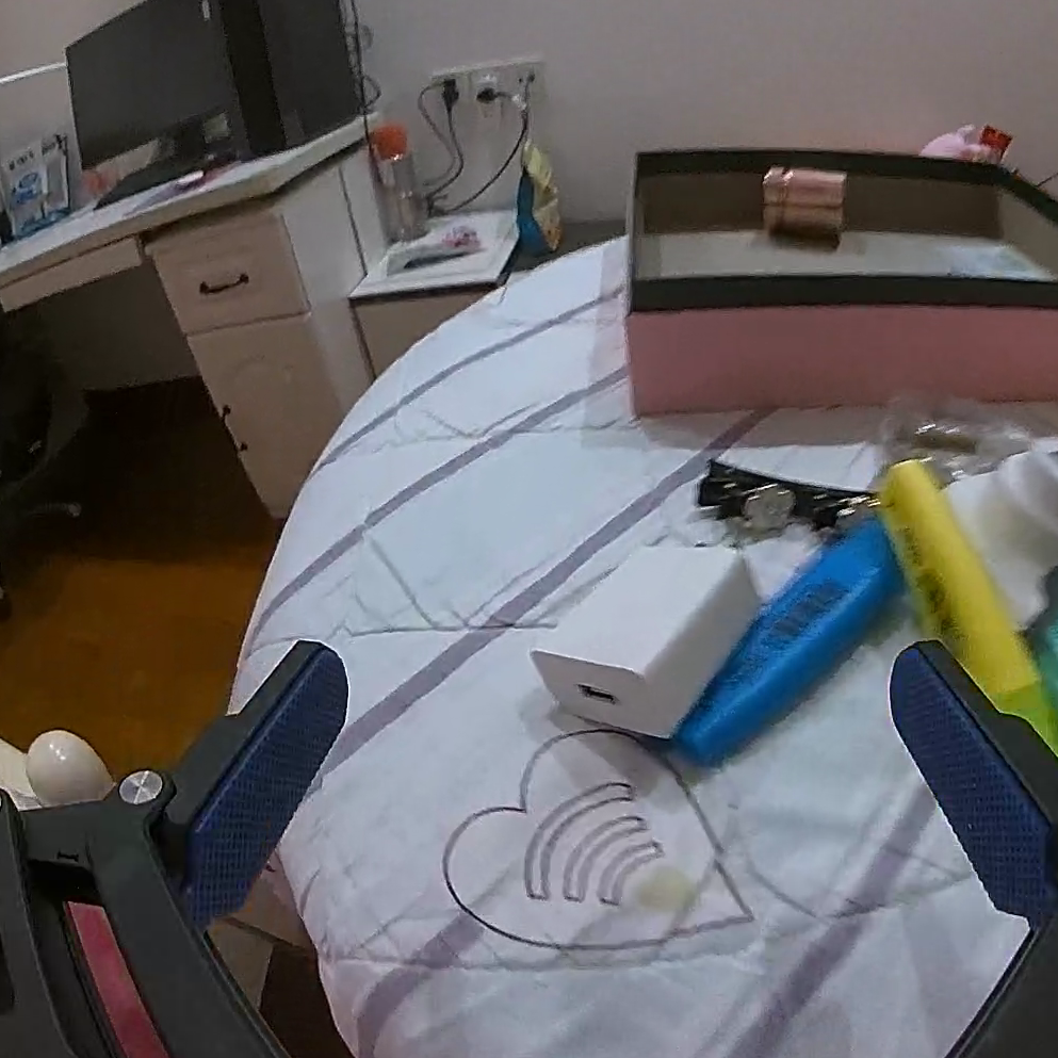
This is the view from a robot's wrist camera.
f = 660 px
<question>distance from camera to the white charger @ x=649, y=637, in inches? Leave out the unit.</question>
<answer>5.8</answer>
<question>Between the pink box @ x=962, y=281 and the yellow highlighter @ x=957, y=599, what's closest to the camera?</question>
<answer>yellow highlighter</answer>
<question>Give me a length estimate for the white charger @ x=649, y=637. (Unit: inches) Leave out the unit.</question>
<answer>2.3</answer>
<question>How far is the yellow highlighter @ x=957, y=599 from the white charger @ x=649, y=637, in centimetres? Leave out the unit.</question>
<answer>8.0</answer>
